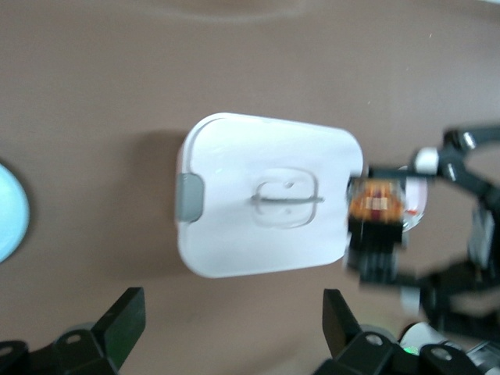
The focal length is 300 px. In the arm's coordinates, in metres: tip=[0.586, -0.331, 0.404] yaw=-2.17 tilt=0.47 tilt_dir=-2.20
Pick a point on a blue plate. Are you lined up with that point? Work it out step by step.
Blue plate: at (14, 207)
Where the gripper would land: (139, 207)
Gap right in the image ≈ -0.174 m
Gap up in the image ≈ 0.018 m
Image right, in the arm's axes = (cos(yaw), sin(yaw)) = (cos(-2.17), sin(-2.17)) = (-0.564, -0.826)
Image up, in the arm's axes = (-sin(yaw), cos(yaw)) = (0.826, -0.564)
Move = gap right × image right + gap up × image up = -0.174 × (-0.564, -0.826) + 0.018 × (0.826, -0.564) = (0.113, 0.134) m
New position = tip + move = (0.586, -0.331) + (0.113, 0.134) = (0.699, -0.197) m
Distance to move = √(0.113² + 0.134²) = 0.175 m
Lined up (within 0.02 m)? 0.175 ≥ 0.02, so no
